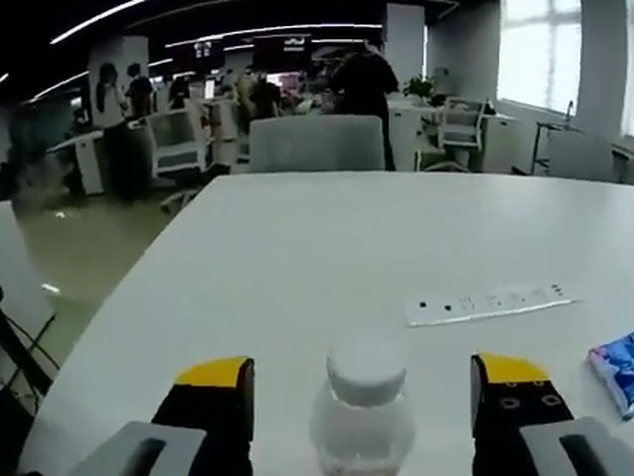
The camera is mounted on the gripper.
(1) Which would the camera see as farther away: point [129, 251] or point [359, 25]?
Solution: My answer is point [359, 25].
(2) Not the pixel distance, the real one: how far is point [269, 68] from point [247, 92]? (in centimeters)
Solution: Straight line: 96cm.
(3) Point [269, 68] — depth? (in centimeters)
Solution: About 286cm.
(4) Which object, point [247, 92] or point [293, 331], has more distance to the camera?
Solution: Point [247, 92], I'd say.
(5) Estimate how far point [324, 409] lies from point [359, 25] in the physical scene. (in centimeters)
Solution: About 599cm apart.
